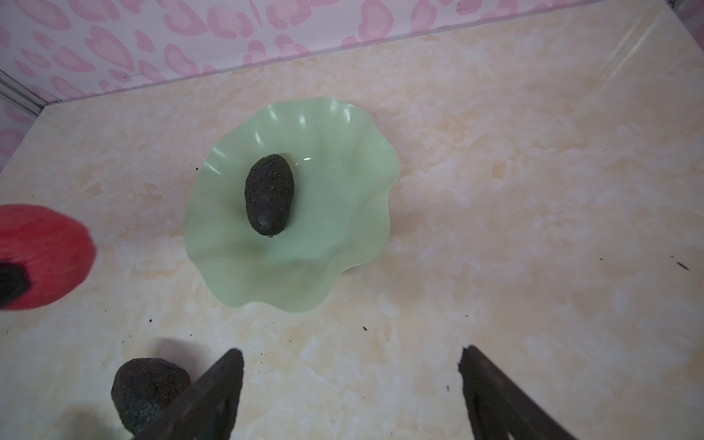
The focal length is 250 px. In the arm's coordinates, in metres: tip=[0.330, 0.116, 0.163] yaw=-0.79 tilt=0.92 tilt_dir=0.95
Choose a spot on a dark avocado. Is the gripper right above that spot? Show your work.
Dark avocado: at (270, 179)
Where the gripper would land: (382, 349)
Offset right in the picture ≈ -0.108 m
Offset up in the picture ≈ 0.159 m
Picture right, in the arm's axes = (cos(yaw), sin(yaw)) = (cos(-0.79), sin(-0.79)) = (0.704, -0.710)
Picture up, in the arm's axes = (-sin(yaw), cos(yaw)) = (0.710, 0.704)
Move = offset right × picture right + offset up × picture up = -0.108 × (0.704, -0.710) + 0.159 × (0.710, 0.704) = (0.037, 0.189) m
Goal = tip + move = (0.330, 0.116) + (0.037, 0.189) = (0.367, 0.305) m
Length of the move = √(0.037² + 0.189²) = 0.193 m
Lined up (within 0.02 m)? 0.193 ≥ 0.02, so no
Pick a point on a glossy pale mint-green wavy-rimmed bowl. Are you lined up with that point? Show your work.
Glossy pale mint-green wavy-rimmed bowl: at (284, 269)
Where the gripper would land: (382, 349)
Offset right in the picture ≈ -0.100 m
Offset up in the picture ≈ 0.074 m
Picture right, in the arm's axes = (cos(yaw), sin(yaw)) = (cos(-0.79), sin(-0.79)) = (0.704, -0.710)
Picture up, in the arm's axes = (-sin(yaw), cos(yaw)) = (0.710, 0.704)
Move = offset right × picture right + offset up × picture up = -0.100 × (0.704, -0.710) + 0.074 × (0.710, 0.704) = (-0.018, 0.123) m
Goal = tip + move = (0.330, 0.116) + (-0.018, 0.123) = (0.312, 0.239) m
Length of the move = √((-0.018)² + 0.123²) = 0.124 m
Lined up (within 0.02 m)? 0.124 ≥ 0.02, so no
